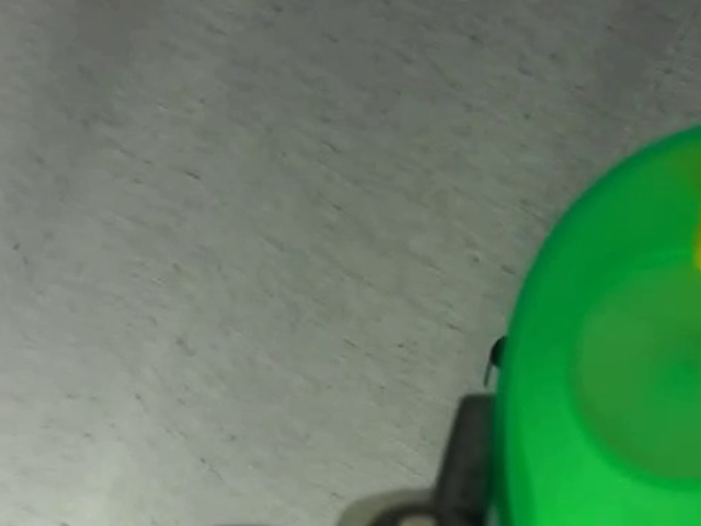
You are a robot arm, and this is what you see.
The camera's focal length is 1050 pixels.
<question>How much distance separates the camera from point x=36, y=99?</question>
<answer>55.4 inches</answer>
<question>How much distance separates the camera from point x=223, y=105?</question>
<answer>49.5 inches</answer>
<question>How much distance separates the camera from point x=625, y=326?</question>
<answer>6.2 inches</answer>
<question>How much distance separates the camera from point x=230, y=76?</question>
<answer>49.4 inches</answer>
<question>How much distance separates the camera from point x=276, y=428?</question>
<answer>47.8 inches</answer>
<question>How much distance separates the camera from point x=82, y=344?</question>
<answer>53.7 inches</answer>
